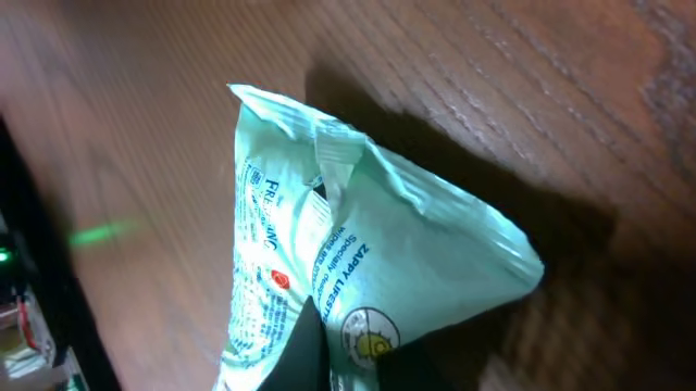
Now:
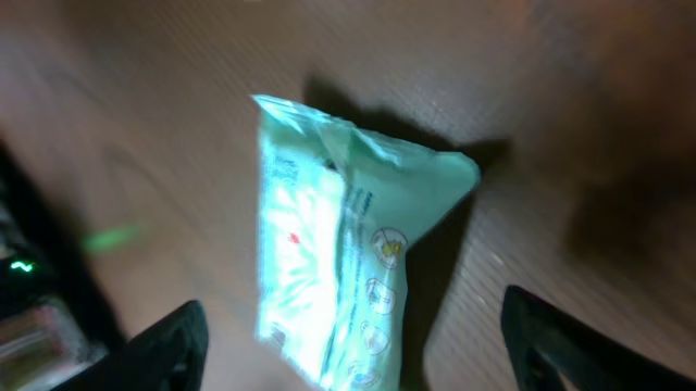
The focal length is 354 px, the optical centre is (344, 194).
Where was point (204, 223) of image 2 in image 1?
[181, 245]
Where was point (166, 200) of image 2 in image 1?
[145, 211]
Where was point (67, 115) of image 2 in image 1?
[58, 103]
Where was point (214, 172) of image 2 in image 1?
[194, 191]
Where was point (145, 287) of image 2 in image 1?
[121, 297]
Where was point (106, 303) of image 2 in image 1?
[85, 303]
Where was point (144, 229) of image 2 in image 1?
[122, 237]
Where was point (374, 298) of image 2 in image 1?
out of view
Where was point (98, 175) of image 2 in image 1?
[83, 171]
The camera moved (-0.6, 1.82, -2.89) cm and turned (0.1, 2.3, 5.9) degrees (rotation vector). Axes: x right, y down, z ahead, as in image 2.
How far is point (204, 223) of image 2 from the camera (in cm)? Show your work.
Match in image 1: (181, 245)
Lens distortion: small
With the camera's turn undone = (181, 245) rotated by (-0.1, -2.3, -5.9) degrees = (170, 264)
Shift in y = 264 - 223 = 41 px
Pixels from centre = 264 - 194 = 70 px
Depth = (focal length * move down - pixels from centre * move ahead) / shift = (354 * 1.82 - 70 * (-2.89)) / 41 = (644.28 - (-202.3)) / 41 = 846.58 / 41 = 20.6 cm
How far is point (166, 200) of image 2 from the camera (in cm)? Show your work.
Match in image 1: (145, 211)
Lens distortion: small
With the camera's turn undone = (145, 211) rotated by (-0.1, -2.3, -5.9) degrees = (129, 234)
Shift in x = 129 - 166 = -37 px
Pixels from centre = 129 - 344 = -215 px
Depth = (focal length * move right - pixels from centre * move ahead) / shift = (354 * (-0.6) - (-215) * (-2.89)) / (-37) = (-212.4 - 621.35) / (-37) = -833.75 / (-37) = 22.5 cm
